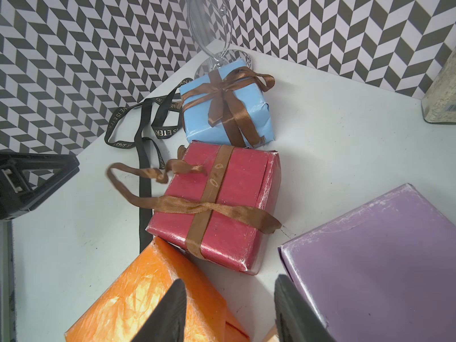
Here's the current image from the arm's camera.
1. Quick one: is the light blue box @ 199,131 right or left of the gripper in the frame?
left
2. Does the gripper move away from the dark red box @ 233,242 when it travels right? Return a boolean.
false
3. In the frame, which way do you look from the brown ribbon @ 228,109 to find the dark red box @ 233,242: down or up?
down
